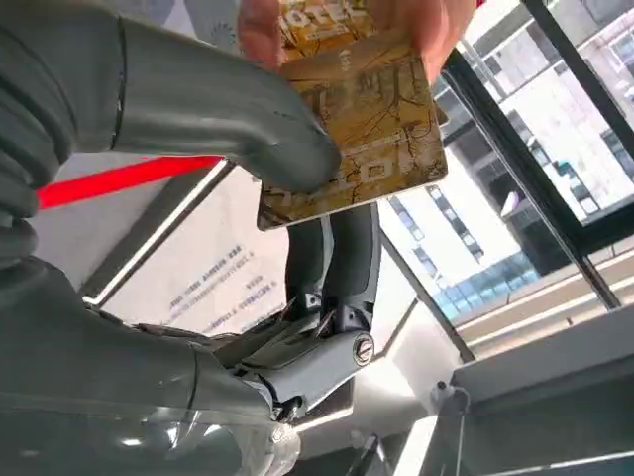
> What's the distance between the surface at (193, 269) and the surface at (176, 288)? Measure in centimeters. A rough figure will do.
My estimate is 27 centimeters.
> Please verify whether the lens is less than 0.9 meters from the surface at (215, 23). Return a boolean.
false
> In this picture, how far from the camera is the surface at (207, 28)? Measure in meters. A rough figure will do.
That's 1.29 meters.
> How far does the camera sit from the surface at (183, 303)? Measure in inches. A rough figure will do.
The surface at (183, 303) sits about 144 inches away.
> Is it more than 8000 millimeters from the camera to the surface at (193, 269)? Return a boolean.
false
